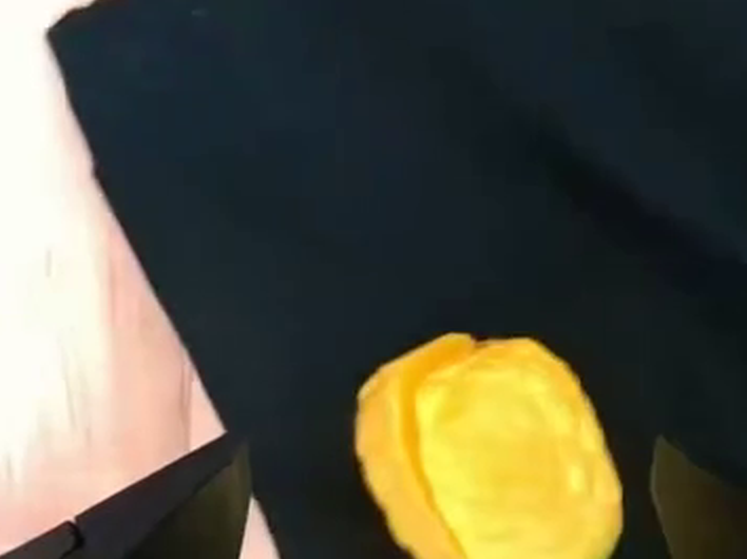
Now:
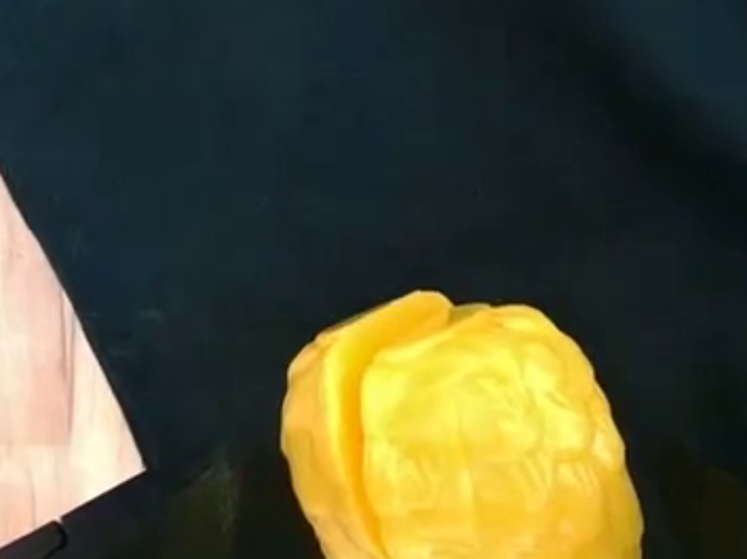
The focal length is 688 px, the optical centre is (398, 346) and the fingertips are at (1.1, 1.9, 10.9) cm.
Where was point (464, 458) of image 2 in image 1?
[491, 445]
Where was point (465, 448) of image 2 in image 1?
[491, 438]
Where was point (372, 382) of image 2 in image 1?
[422, 396]
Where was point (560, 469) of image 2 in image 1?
[558, 450]
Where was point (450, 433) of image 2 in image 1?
[479, 428]
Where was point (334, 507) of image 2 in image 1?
[397, 482]
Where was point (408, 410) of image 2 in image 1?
[447, 412]
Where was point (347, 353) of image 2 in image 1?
[403, 378]
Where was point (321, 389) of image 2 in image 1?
[386, 402]
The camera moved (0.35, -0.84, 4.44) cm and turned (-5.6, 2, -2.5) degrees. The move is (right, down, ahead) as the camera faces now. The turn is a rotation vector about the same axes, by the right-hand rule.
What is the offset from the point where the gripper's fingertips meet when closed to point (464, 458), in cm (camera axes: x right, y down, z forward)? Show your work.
Same point in image 1: (491, 445)
Lens distortion: small
Corrected for the turn = (491, 445) rotated by (5.6, -2, 2.5) degrees = (463, 380)
Parallax in y = 380 - 458 = -78 px
Pixels from centre = 380 - 346 = 34 px
Depth = (focal length × move down - pixels from centre × move ahead) / parallax = (688 × (-0.84) - 34 × 4.44) / (-78) = (-577.92 - 150.96) / (-78) = -728.88 / (-78) = 9.3 cm
Right of the camera = (x - centre x) × depth / focal length = (464 - 398) × 9.3 / 688 = 0.9 cm
Down from the camera = (y - centre y) × depth / focal length = (458 - 346) × 9.3 / 688 = 1.5 cm
From the fingertips = (right, down, depth) - fingertips = (0.9, 1.5, 9.3) - (1.1, 1.9, 10.9) = (-0.2, -0.4, -1.6) cm
Is that point where the fingertips would close? yes
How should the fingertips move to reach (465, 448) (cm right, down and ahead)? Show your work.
Same point in image 1: (491, 438)
Lens distortion: small
Corrected for the turn = (491, 438) rotated by (5.6, -2, 2.5) degrees = (463, 373)
Parallax in y = 373 - 448 = -75 px
Pixels from centre = 373 - 346 = 27 px
Depth = (focal length × move down - pixels from centre × move ahead) / parallax = (688 × (-0.84) - 27 × 4.44) / (-75) = (-577.92 - 119.88) / (-75) = -697.8 / (-75) = 9.3 cm
Right of the camera = (x - centre x) × depth / focal length = (465 - 398) × 9.3 / 688 = 0.9 cm
Down from the camera = (y - centre y) × depth / focal length = (448 - 346) × 9.3 / 688 = 1.4 cm
From the fingertips = (right, down, depth) - fingertips = (0.9, 1.4, 9.3) - (1.1, 1.9, 10.9) = (-0.2, -0.5, -1.6) cm
Is that point where the fingertips would close? maybe
